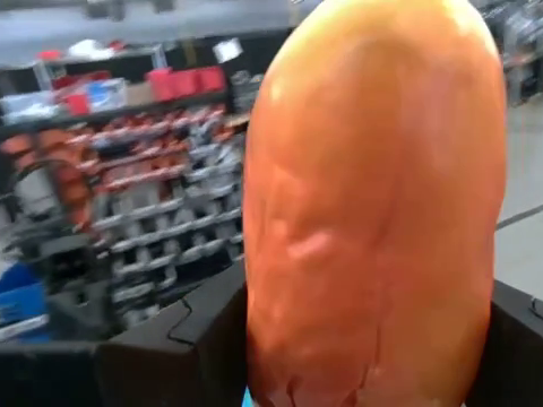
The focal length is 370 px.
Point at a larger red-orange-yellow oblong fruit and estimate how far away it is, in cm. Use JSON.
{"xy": [376, 162], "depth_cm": 6.1}
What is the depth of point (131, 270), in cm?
218.2
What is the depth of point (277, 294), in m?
0.07
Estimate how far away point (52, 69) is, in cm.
347.6
